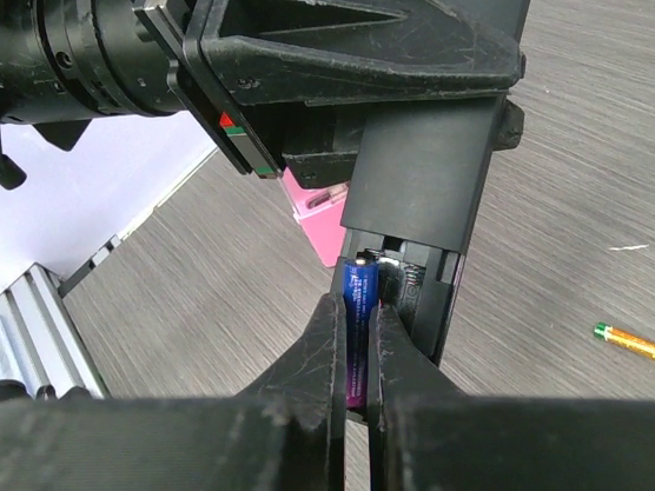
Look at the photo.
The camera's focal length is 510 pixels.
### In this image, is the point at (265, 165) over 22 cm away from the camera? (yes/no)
No

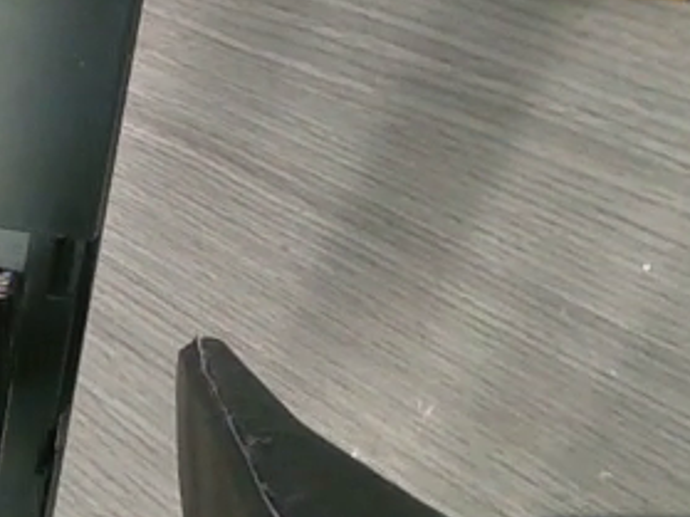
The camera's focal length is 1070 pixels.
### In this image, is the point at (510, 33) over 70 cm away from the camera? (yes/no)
No

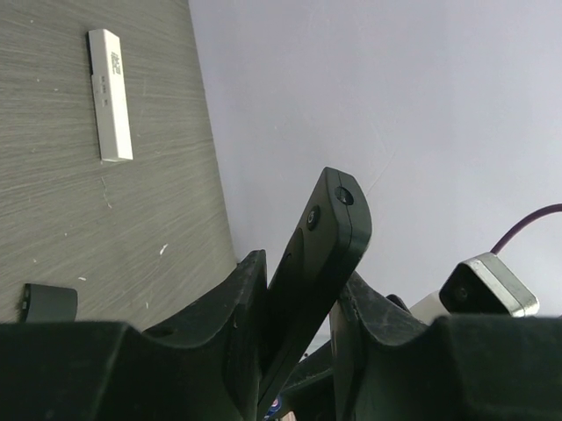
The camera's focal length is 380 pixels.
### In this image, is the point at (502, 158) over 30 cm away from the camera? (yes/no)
Yes

